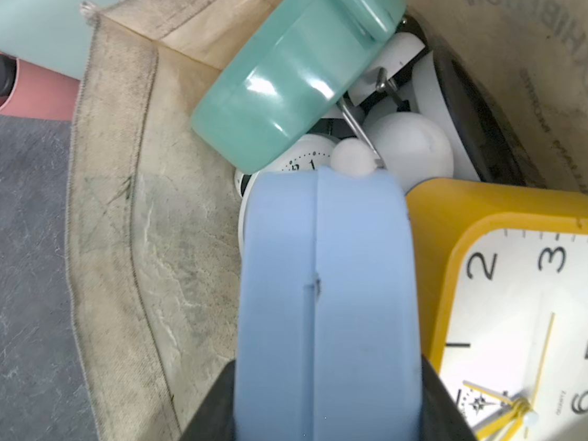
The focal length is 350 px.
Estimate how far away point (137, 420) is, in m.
0.16
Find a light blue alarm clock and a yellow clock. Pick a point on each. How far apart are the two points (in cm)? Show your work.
Light blue alarm clock: pixel (327, 297), depth ≈ 7.5 cm
Yellow clock: pixel (556, 308), depth ≈ 12.4 cm
Difference across the image ≈ 8.4 cm
Depth difference = 12.4 − 7.5 = 4.9 cm
Distance = √(difference across the image² + depth difference²) = √(8.4² + 4.9²) = 9.7 cm
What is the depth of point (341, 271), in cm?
7.7
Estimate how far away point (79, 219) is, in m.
0.15
